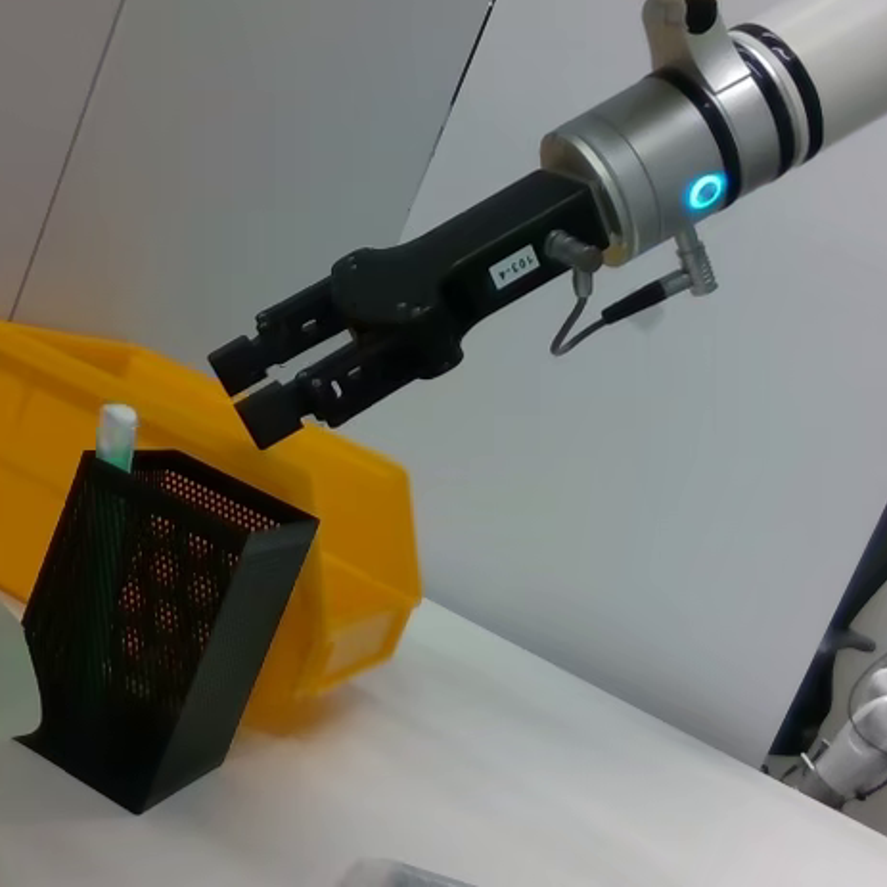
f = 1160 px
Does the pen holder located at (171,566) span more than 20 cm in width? No
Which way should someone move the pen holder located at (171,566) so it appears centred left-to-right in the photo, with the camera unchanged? right
